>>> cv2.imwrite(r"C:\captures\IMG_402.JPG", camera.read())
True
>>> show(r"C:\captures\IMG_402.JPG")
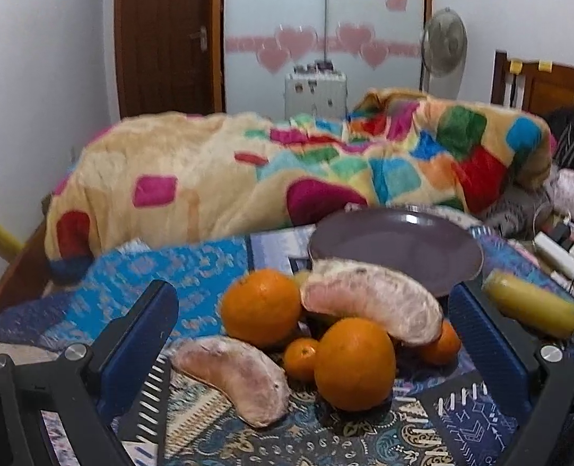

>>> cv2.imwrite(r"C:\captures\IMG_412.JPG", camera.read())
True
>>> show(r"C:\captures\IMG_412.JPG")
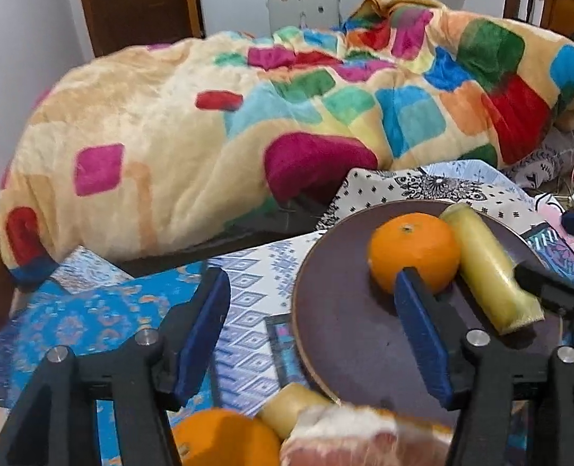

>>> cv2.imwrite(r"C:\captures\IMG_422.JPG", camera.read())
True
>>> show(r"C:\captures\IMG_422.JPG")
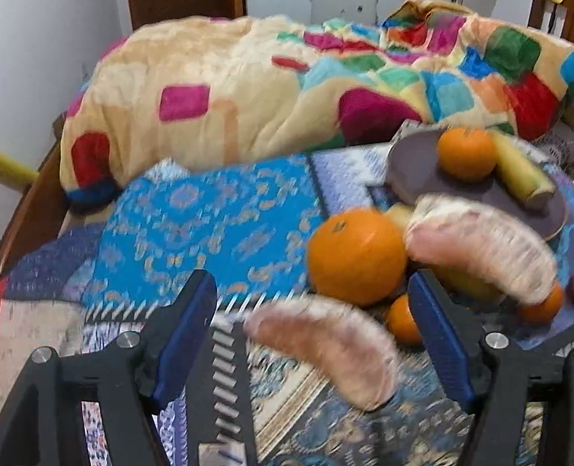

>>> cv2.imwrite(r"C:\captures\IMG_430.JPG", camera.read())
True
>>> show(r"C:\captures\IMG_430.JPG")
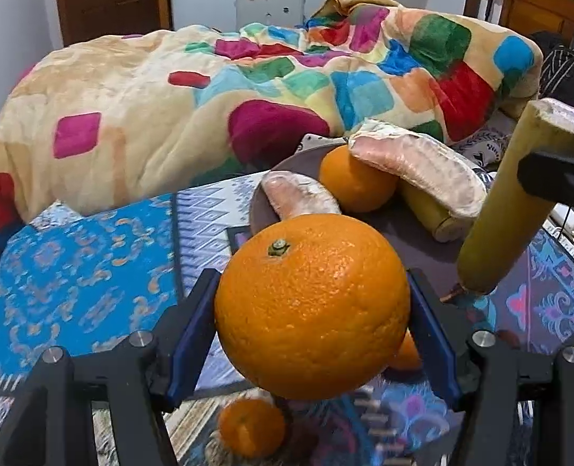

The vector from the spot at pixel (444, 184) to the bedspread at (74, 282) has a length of 29.4 centimeters.
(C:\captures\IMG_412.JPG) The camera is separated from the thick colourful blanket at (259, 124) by 40.6 centimeters.
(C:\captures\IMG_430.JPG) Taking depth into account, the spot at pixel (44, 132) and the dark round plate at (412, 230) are 58.1 centimeters apart.
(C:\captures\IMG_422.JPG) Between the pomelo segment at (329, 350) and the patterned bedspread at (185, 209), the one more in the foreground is the pomelo segment.
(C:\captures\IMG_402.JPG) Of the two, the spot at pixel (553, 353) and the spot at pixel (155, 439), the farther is the spot at pixel (155, 439).
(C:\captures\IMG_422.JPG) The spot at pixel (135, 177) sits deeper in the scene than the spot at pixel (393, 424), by 37.5 centimeters.
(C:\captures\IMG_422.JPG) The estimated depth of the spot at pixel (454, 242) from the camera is 19.1 centimeters.
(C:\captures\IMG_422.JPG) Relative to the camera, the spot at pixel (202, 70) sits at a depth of 55.7 centimeters.
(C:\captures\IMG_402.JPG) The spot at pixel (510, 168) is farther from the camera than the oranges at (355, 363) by 43.0 centimeters.
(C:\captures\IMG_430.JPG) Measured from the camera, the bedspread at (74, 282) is 22.2 centimeters away.
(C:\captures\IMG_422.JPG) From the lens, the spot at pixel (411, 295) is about 10.9 centimeters away.
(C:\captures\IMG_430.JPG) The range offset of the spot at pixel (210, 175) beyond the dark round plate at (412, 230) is 19.9 centimeters.
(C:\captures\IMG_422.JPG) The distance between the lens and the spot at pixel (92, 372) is 6.6 centimeters.
